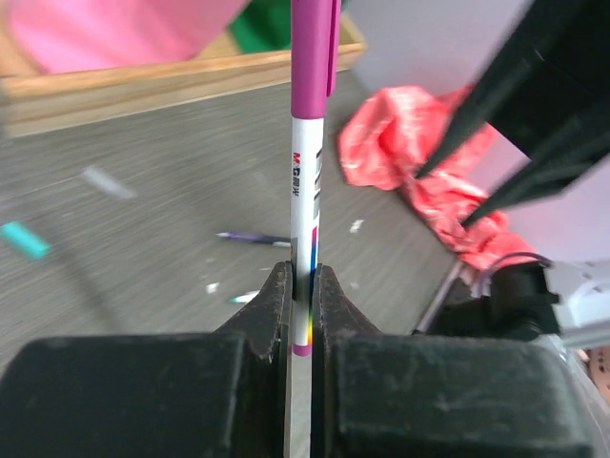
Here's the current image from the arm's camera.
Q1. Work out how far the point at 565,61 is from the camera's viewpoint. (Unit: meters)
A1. 0.189 m.

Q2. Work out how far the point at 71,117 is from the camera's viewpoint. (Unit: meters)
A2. 0.315 m.

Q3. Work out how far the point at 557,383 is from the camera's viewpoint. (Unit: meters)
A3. 0.032 m.

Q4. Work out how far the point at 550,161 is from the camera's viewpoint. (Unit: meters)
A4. 0.174 m.

